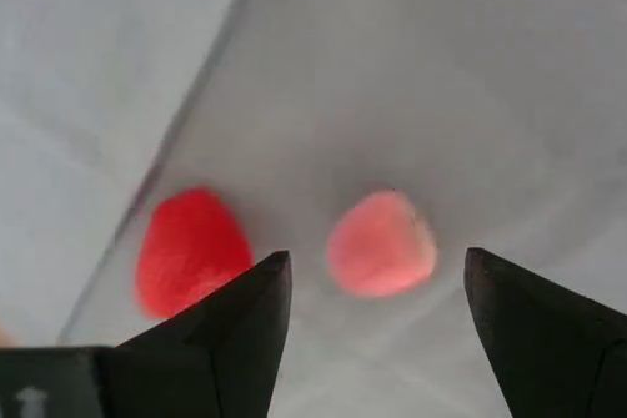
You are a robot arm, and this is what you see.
Distance from the claw tips to the red toy fruit at (194, 250) is estimated at 0.060 m.
